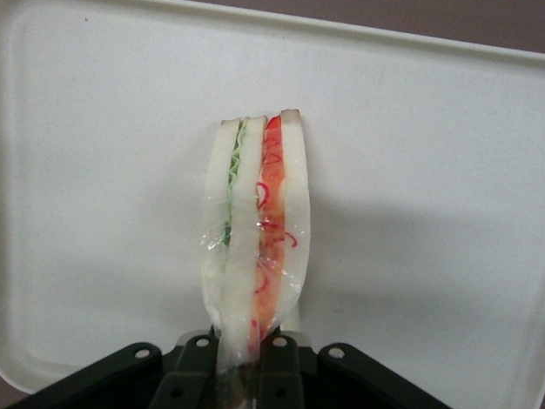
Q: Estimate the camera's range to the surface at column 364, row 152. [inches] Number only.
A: 8.2
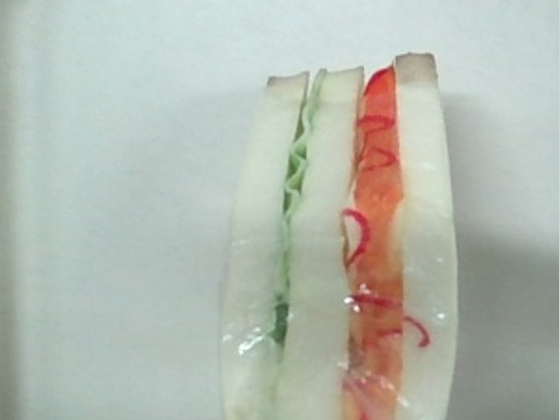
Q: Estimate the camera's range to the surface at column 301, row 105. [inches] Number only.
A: 7.4
